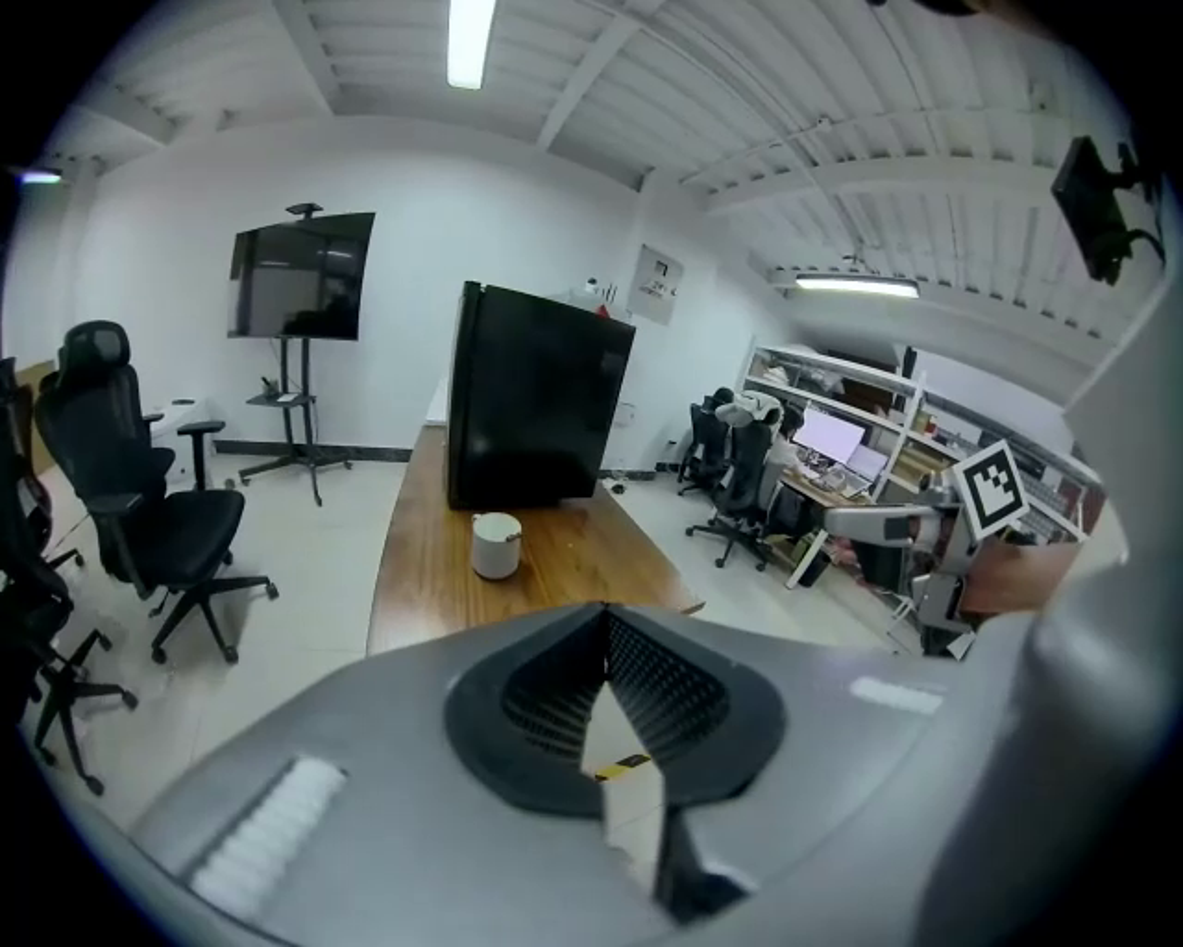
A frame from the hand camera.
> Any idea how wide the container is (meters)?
Side to side, the width of the container is about 0.080 m.
